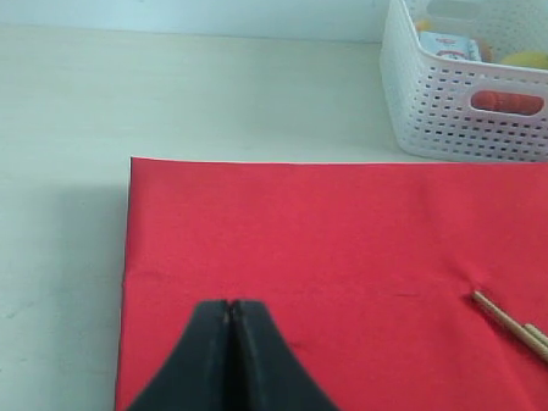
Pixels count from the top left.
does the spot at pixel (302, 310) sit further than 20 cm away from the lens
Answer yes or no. Yes.
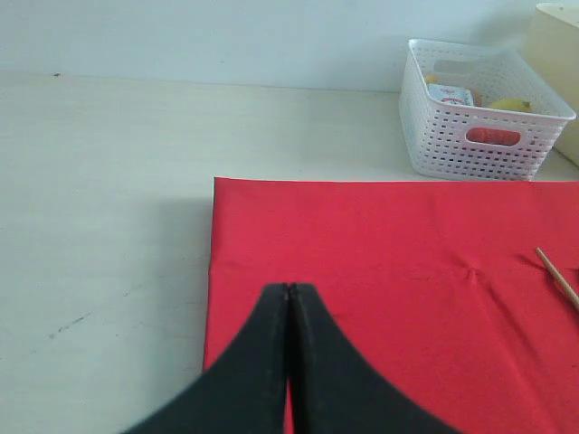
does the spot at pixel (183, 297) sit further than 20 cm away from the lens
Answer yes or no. Yes.
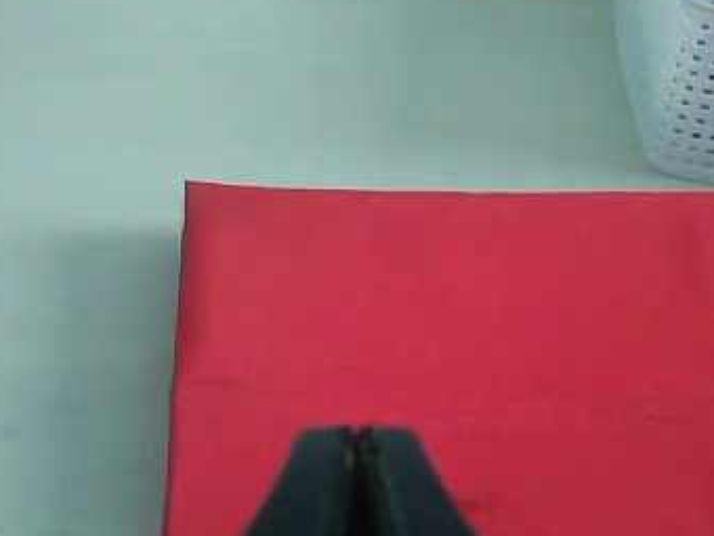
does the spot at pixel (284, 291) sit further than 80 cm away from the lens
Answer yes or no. No.
